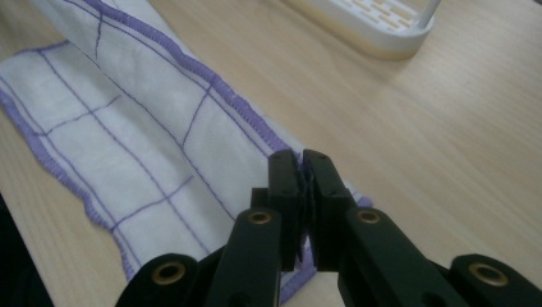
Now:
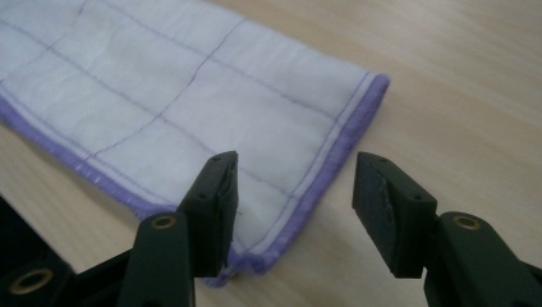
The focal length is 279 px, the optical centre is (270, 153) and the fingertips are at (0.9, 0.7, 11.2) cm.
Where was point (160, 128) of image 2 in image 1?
[165, 208]
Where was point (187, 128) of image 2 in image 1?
[185, 218]
